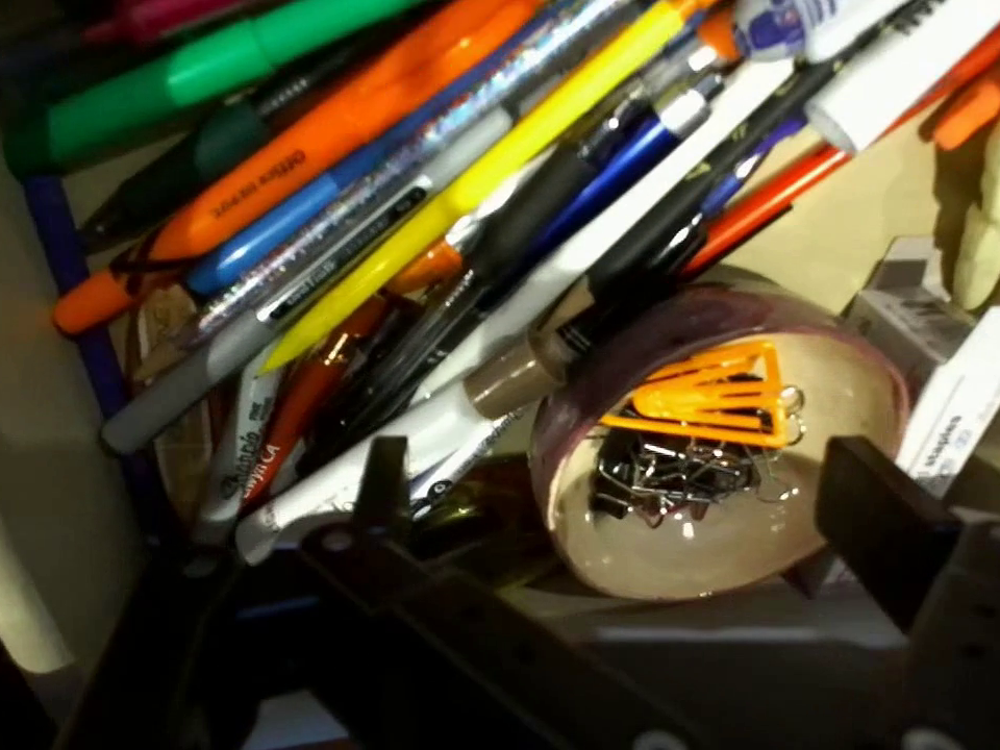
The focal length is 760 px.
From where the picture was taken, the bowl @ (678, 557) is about 25.2 cm away.
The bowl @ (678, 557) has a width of 10.6 cm.
